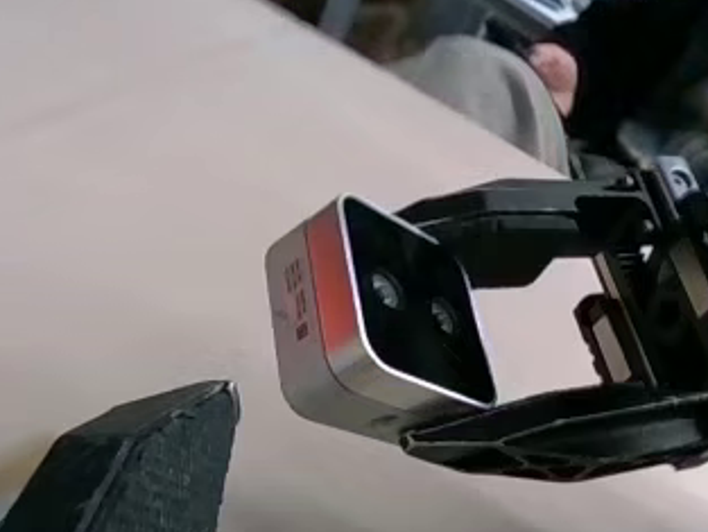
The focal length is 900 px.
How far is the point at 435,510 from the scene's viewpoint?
1.030ft

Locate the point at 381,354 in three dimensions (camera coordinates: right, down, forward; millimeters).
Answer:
(5, 16, 158)

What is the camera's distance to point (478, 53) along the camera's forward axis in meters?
0.82

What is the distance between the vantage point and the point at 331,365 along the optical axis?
15.7cm

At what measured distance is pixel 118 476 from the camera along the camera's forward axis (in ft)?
0.24

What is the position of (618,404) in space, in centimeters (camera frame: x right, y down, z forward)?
(5.5, 2.9, 18.0)

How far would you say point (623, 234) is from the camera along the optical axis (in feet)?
0.71

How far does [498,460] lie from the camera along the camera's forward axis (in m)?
0.18

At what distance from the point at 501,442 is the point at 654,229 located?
75mm

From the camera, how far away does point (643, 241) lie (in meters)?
0.22

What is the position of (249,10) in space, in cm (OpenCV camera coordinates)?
(-7.5, -19.1, 70.5)

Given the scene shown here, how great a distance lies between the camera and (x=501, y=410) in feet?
0.57

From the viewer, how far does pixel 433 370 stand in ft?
0.55
